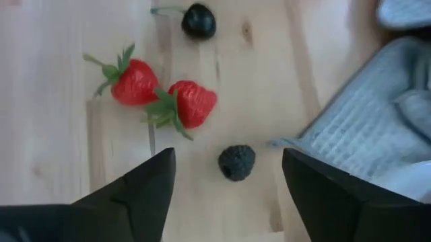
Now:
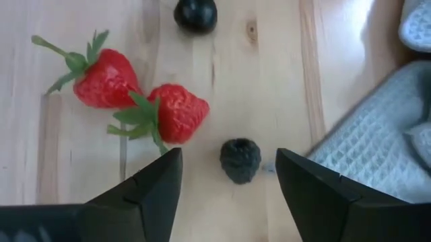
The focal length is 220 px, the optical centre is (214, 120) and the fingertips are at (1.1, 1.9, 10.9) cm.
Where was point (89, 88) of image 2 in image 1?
[123, 90]
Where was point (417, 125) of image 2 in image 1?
[403, 93]
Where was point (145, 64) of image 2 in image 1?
[162, 69]
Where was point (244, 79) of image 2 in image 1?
[244, 72]
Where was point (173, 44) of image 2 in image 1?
[183, 49]
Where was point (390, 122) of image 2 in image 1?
[379, 94]
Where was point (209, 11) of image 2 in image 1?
[209, 20]
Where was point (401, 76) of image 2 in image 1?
[385, 53]
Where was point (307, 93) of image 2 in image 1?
[300, 76]
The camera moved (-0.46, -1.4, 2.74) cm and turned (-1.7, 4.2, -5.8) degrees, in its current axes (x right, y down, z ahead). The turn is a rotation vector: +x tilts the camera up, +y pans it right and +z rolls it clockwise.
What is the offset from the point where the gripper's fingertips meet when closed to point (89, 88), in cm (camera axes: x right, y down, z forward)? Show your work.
Same point in image 1: (123, 90)
Lens distortion: small
With the camera's turn undone = (123, 90) rotated by (1.7, -4.2, 5.8) degrees = (107, 72)
Disparity in x = 107 - 89 = 18 px
Pixels from centre = 107 - 214 = -107 px
Depth = (focal length · move right - pixels from centre · move ahead) / disparity = (220 · (-0.46) - (-107) · 2.74) / 18 = (-101.2 - (-293.18)) / 18 = 191.98 / 18 = 10.7 cm
Right of the camera = (x - centre x) · depth / focal length = (89 - 214) · 10.7 / 220 = -6.1 cm
Down from the camera = (y - centre y) · depth / focal length = (88 - 120) · 10.7 / 220 = -1.6 cm
Offset = (right, down, depth) - fingertips = (-6.1, -1.6, 10.7) - (1.1, 1.9, 10.9) = (-7.2, -3.5, -0.2) cm
Between the fingers? no
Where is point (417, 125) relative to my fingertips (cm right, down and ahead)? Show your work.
Same point in image 1: (403, 93)
Lens distortion: small
With the camera's turn undone = (403, 93) rotated by (1.7, -4.2, 5.8) degrees = (379, 106)
Disparity in x = 379 - 417 = -38 px
Pixels from centre = 379 - 214 = 165 px
Depth = (focal length · move right - pixels from centre · move ahead) / disparity = (220 · (-0.46) - 165 · 2.74) / (-38) = (-101.2 - 452.1) / (-38) = -553.3 / (-38) = 14.6 cm
Right of the camera ≈ 13.7 cm
Down from the camera ≈ 0.3 cm
Offset = (right, down, depth) - fingertips = (13.7, 0.3, 14.6) - (1.1, 1.9, 10.9) = (12.6, -1.6, 3.7) cm
Between the fingers? no
